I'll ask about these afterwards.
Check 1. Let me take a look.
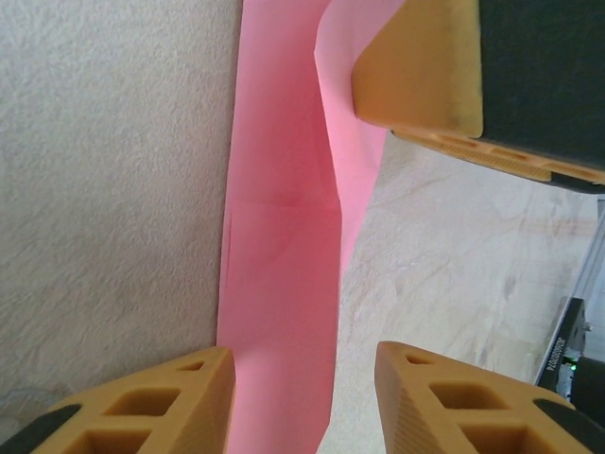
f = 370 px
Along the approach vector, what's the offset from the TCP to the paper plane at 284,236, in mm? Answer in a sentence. Counting only the direction the gripper points, the paper plane at 284,236 is ahead of the jaw tips by 29mm.
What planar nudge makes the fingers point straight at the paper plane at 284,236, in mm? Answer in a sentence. The gripper is lined up with the paper plane at 284,236 once it moves 5mm to the left and 20mm up.
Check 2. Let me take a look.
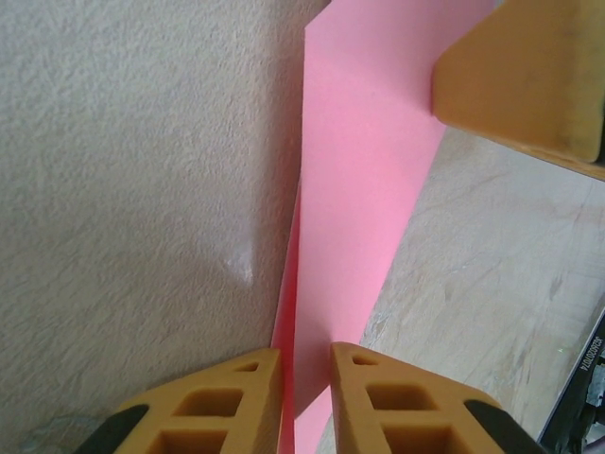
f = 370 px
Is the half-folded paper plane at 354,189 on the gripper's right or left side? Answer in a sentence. The half-folded paper plane at 354,189 is positioned to the gripper's right.
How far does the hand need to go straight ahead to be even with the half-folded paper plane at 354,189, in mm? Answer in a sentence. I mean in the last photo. The approach depth from the fingertips to the half-folded paper plane at 354,189 is about 19mm.
